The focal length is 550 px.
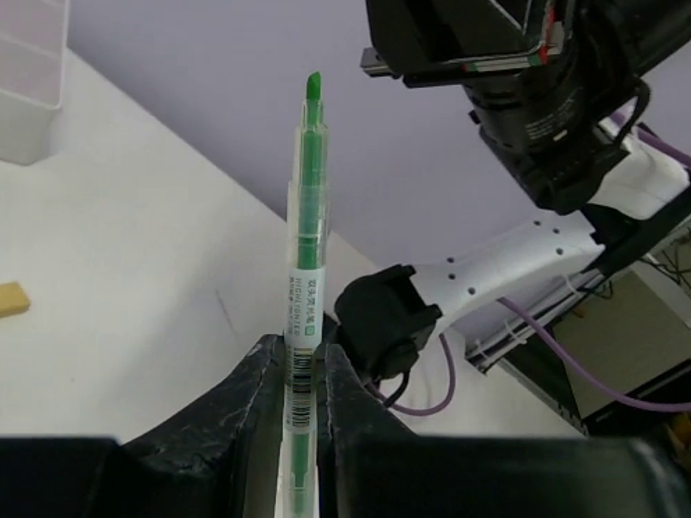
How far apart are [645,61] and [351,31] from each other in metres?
0.430

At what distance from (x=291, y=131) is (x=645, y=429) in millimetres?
3172

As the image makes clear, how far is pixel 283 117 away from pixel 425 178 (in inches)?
8.04

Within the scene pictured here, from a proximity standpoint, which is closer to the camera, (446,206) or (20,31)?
(20,31)

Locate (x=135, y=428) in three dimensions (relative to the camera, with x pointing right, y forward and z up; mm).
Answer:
(-156, 392, -126)

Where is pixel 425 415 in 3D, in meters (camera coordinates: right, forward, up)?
(0.097, 0.658, -0.190)

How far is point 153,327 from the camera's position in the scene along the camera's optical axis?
470mm

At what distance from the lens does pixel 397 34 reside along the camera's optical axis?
0.657ft

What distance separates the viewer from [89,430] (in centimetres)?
36.7

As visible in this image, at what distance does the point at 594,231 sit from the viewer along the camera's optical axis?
52.7cm

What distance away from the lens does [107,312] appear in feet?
1.467

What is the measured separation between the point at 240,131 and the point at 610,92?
0.524 metres

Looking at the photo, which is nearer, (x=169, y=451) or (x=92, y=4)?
(x=169, y=451)

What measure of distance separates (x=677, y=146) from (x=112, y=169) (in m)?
0.656

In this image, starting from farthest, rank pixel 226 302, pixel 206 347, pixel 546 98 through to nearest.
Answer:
pixel 226 302 → pixel 206 347 → pixel 546 98

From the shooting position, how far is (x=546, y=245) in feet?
1.679

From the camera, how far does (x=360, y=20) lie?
660 millimetres

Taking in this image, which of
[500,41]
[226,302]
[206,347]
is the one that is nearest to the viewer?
[500,41]

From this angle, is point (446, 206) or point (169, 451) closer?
point (169, 451)

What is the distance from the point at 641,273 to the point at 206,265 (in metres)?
0.589

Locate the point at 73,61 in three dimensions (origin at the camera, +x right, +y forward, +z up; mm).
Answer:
(-334, 667, 241)

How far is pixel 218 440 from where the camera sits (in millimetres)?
78

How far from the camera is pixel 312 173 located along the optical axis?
0.131 m
